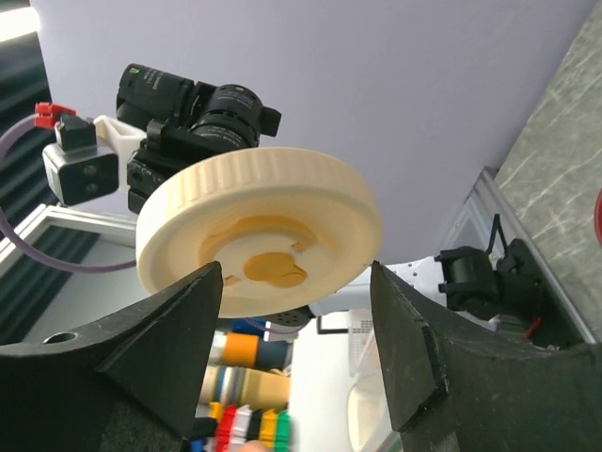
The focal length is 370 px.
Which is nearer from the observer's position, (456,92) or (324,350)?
(456,92)

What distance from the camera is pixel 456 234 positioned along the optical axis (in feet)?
2.64

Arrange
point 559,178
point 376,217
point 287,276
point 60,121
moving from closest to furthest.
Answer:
point 376,217
point 287,276
point 60,121
point 559,178

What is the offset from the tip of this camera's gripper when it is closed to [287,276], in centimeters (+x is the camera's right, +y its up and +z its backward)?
(-0.5, -0.8, -4.0)

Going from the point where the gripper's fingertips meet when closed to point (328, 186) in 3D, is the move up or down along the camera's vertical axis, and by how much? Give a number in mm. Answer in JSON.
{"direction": "up", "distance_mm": 33}

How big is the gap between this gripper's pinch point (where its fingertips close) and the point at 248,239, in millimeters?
25

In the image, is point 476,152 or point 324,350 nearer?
point 476,152

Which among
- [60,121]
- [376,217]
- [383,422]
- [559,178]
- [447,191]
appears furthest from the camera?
[383,422]

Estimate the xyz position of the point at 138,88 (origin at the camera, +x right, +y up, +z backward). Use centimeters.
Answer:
(-14.1, 11.3, -30.7)

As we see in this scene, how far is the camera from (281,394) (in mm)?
2369

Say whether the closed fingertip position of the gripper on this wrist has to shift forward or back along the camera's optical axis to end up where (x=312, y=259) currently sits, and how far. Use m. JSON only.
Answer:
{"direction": "forward", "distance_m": 0.034}

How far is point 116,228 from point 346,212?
828 mm

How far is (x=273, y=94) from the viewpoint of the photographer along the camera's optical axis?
673 millimetres

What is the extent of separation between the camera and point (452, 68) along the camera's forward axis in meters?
0.62

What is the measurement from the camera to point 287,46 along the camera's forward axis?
0.62 m

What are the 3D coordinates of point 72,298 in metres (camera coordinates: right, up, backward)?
(-2.036, -0.649, -3.173)

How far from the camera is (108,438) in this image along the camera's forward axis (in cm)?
7.1

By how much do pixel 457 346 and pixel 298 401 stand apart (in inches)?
91.75

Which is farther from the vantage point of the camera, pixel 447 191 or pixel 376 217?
pixel 447 191

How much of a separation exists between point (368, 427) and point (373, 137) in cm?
94.4

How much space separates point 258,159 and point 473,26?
59.8cm

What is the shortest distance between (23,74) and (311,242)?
9.813 feet

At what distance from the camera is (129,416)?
74mm

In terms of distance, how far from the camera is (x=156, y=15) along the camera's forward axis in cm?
60.5

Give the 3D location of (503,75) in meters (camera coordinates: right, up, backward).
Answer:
(0.332, 0.251, -0.623)

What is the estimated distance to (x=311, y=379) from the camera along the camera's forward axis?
218.3cm

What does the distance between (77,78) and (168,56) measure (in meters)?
0.19
